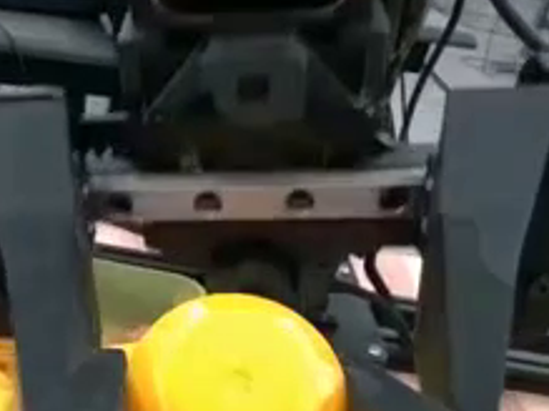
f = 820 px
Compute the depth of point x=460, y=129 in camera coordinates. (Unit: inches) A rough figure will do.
6 in.

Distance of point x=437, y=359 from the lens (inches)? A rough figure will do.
5 in.

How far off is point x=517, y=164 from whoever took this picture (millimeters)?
157 mm.

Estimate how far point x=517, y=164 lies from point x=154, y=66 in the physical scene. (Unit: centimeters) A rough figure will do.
8 cm.

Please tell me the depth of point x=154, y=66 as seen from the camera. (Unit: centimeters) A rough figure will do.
18 cm.

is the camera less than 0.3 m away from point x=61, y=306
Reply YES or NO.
YES.

